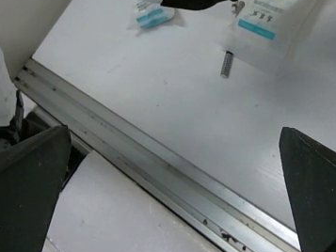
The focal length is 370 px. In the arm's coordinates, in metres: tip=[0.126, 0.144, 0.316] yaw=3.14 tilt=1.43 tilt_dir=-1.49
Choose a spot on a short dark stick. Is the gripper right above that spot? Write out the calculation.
Short dark stick: at (226, 65)
Spot straight below the gripper: (333, 240)
Error right in the picture ≈ -0.103 m
Error up in the picture ≈ 0.246 m
Picture right, in the arm's axes = (cos(yaw), sin(yaw)) = (cos(3.14), sin(3.14)) = (-1.000, 0.002)
Picture up, in the arm's axes = (-sin(yaw), cos(yaw)) = (-0.002, -1.000)
Move = error right × picture right + error up × picture up = -0.103 × (-1.000, 0.002) + 0.246 × (-0.002, -1.000) = (0.103, -0.246) m
Goal = tip + move = (0.126, 0.144) + (0.103, -0.246) = (0.229, -0.102) m
Distance to move = √(0.103² + (-0.246)²) = 0.267 m
Lined up (within 0.02 m)? 0.267 ≥ 0.02, so no
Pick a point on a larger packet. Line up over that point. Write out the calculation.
Larger packet: at (268, 21)
Spot straight below the gripper: (333, 240)
Error right in the picture ≈ -0.024 m
Error up in the picture ≈ 0.270 m
Picture right, in the arm's axes = (cos(yaw), sin(yaw)) = (cos(3.14), sin(3.14)) = (-1.000, 0.002)
Picture up, in the arm's axes = (-sin(yaw), cos(yaw)) = (-0.002, -1.000)
Move = error right × picture right + error up × picture up = -0.024 × (-1.000, 0.002) + 0.270 × (-0.002, -1.000) = (0.023, -0.270) m
Goal = tip + move = (0.126, 0.144) + (0.023, -0.270) = (0.149, -0.126) m
Distance to move = √(0.023² + (-0.270)²) = 0.271 m
Lined up before the move (within 0.02 m)? 0.271 ≥ 0.02, so no
